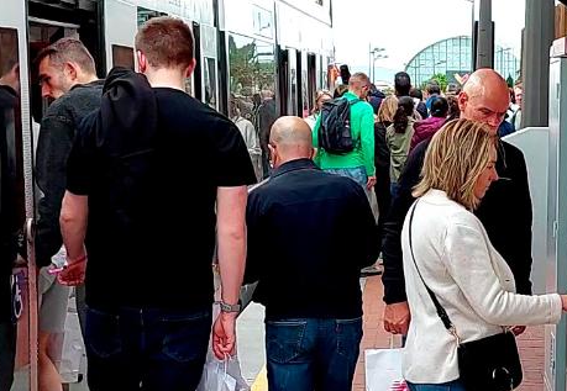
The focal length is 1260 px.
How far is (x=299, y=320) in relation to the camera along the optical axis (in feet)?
16.1

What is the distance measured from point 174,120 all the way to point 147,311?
70 centimetres

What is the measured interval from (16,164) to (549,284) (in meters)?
3.25

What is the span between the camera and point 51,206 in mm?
5030

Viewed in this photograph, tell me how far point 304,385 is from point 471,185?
1.37 meters

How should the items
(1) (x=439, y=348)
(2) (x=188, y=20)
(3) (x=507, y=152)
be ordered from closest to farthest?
(1) (x=439, y=348) < (3) (x=507, y=152) < (2) (x=188, y=20)

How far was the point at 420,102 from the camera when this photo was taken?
53.1 ft

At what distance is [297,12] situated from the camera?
690 inches

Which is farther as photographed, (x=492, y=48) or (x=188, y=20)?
(x=492, y=48)

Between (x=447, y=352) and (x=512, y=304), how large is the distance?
26cm

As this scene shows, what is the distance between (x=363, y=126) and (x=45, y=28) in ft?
18.2

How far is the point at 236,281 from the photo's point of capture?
15.4ft

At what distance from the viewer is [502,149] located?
4849mm

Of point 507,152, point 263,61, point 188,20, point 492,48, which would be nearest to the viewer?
point 507,152

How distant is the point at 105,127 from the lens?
455 centimetres

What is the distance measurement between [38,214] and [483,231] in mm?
1927

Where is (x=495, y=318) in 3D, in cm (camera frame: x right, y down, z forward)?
(67, 39, 394)

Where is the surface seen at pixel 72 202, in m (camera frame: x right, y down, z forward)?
(-0.76, 0.03, 4.64)

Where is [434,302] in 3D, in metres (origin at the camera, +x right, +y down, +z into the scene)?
(0.49, 0.35, 4.07)

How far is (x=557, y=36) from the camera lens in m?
10.3

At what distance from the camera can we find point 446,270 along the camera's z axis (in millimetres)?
3980

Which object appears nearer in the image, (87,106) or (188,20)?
(87,106)

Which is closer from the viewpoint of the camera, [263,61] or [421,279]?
[421,279]
